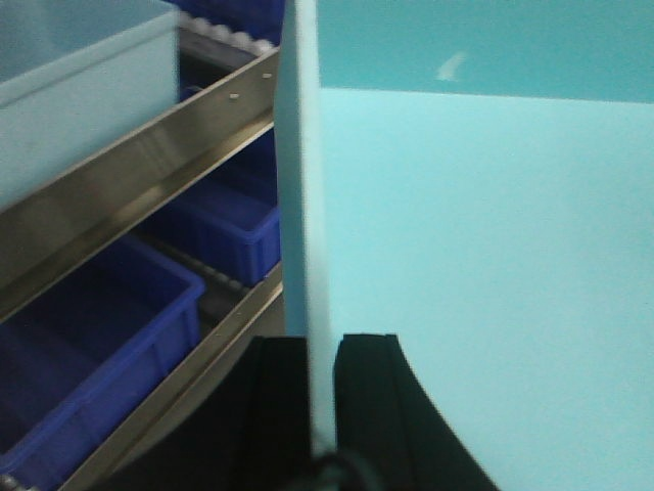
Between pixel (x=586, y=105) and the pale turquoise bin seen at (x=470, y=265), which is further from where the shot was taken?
The more distant is pixel (x=586, y=105).

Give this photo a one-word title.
Storage

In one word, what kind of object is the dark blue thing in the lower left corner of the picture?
Bin

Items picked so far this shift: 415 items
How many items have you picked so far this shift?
I have picked 415 items so far this shift.

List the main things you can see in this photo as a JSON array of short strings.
["pale turquoise bins", "dark blue bins", "metal rails", "rollers", "black gripper fingers"]

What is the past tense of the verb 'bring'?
The past tense of 'bring' is 'brought'.

